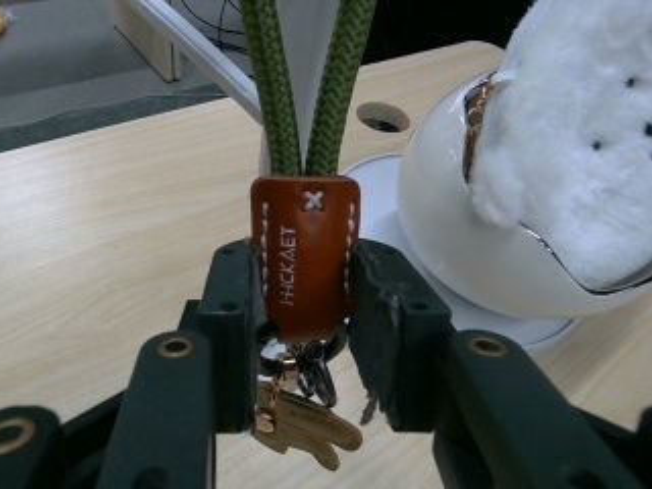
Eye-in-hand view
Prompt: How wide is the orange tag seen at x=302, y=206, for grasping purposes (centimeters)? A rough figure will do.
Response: approx. 2 cm

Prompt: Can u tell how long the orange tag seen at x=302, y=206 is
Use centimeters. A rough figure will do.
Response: approx. 3 cm

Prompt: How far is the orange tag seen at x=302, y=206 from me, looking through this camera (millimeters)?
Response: approx. 90 mm

